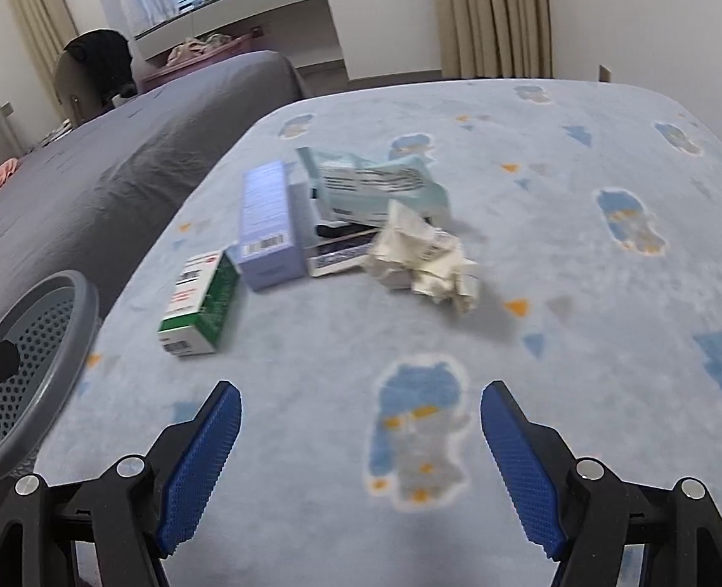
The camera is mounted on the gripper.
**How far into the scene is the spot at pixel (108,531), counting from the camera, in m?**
0.050 metres

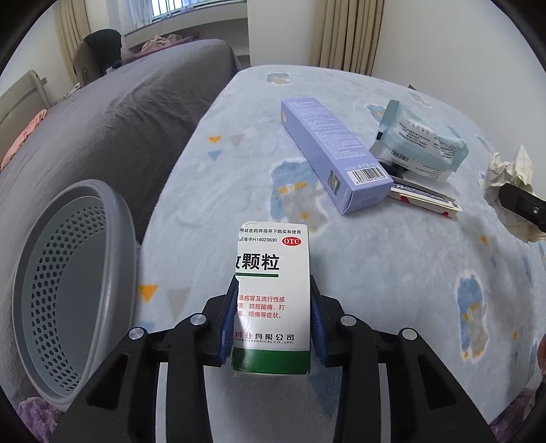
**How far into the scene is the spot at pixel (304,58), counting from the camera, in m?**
1.356 metres

